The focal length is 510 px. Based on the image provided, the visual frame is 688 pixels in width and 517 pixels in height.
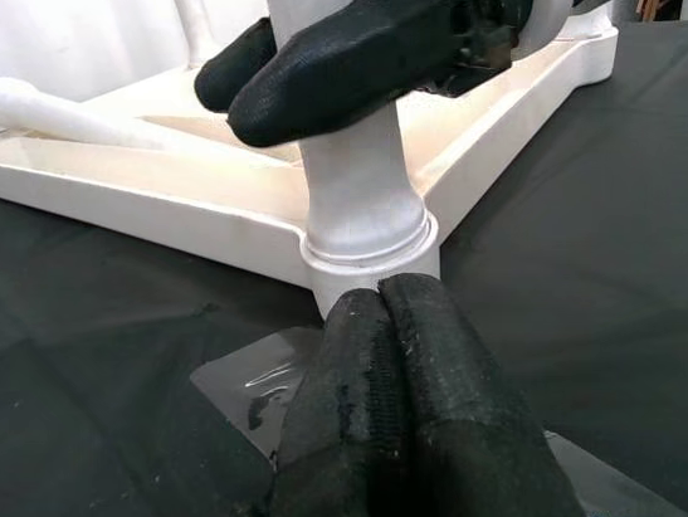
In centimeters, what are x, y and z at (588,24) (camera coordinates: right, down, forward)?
(18.8, -18.1, 38.2)

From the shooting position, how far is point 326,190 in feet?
0.59

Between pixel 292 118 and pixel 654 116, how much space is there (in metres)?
0.31

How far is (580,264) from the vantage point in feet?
0.70

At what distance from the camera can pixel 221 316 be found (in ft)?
0.76

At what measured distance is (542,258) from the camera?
0.22m

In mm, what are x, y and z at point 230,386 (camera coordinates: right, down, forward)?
(-43, 48, 189)

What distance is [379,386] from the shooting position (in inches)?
2.54

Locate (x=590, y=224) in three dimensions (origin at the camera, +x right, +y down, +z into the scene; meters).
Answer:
(0.118, -0.016, 0.239)

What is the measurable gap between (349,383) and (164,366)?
0.540 feet

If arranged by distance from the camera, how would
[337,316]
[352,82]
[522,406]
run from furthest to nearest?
[352,82]
[337,316]
[522,406]

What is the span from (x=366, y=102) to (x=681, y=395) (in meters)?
0.13

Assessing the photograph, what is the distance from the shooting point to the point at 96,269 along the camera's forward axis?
0.29 meters

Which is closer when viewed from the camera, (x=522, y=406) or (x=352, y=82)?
(x=522, y=406)

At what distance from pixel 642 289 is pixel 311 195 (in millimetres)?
133

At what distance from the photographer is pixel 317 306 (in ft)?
0.74

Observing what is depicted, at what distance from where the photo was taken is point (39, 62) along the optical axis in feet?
2.20

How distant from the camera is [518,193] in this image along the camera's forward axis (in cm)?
27.7

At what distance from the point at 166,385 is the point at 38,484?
0.05m

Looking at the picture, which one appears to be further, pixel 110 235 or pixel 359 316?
pixel 110 235

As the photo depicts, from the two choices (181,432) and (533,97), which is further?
(533,97)

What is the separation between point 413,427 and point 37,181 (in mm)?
395

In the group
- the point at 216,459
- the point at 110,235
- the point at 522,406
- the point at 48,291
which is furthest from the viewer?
the point at 110,235
